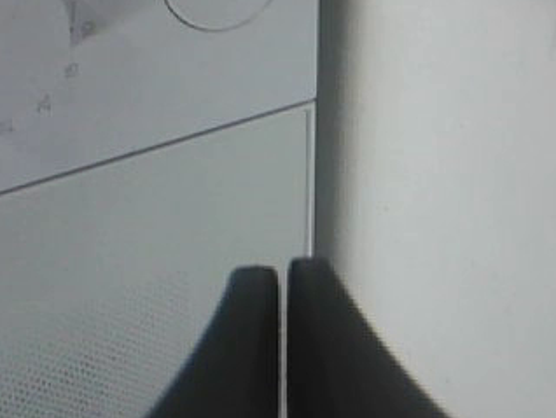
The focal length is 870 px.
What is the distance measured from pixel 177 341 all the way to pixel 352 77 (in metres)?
0.093

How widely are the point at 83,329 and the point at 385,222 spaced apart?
0.288ft

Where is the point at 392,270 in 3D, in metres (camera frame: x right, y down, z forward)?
(0.032, 0.017, 0.246)

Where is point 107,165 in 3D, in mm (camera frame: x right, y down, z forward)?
(-43, -11, 219)

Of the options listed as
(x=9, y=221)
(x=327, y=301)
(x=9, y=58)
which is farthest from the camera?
(x=9, y=221)

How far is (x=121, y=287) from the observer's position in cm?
24.4

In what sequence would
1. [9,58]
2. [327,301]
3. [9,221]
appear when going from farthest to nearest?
[9,221] → [9,58] → [327,301]

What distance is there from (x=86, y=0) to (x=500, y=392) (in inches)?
5.22

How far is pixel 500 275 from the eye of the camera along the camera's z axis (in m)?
0.204

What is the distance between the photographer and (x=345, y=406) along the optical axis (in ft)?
0.279

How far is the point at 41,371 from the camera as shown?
0.246 meters

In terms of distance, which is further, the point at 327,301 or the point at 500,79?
the point at 500,79

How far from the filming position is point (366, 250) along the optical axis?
0.258m

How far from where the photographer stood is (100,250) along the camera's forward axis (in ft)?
0.764

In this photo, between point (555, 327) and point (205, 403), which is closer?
point (205, 403)

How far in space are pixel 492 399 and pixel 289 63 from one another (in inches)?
3.80

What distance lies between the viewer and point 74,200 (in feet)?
0.723

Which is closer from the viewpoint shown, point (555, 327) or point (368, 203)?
point (555, 327)

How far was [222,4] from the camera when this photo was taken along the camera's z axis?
0.684 ft

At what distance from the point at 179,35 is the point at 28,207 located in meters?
0.056

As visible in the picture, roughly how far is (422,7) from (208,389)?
0.142 metres

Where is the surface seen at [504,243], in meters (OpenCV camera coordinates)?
(0.051, 0.008, 0.200)

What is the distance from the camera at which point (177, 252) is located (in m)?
0.246
